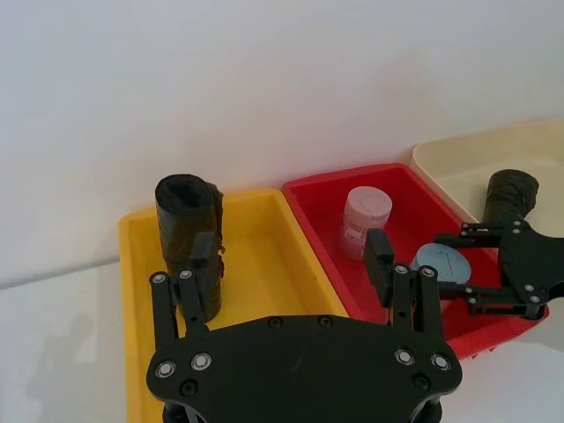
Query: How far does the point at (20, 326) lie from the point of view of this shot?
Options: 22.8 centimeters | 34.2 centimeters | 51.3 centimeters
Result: 34.2 centimeters
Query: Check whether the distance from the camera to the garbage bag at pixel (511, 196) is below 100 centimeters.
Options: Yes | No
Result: Yes
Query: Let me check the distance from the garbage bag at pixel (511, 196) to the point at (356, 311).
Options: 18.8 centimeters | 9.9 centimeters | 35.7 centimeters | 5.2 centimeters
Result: 35.7 centimeters
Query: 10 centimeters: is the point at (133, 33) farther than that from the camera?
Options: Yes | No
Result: Yes
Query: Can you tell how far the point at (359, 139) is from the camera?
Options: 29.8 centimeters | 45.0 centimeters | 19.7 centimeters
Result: 45.0 centimeters
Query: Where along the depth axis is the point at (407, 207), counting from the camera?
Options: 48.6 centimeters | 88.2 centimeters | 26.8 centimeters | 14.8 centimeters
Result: 48.6 centimeters
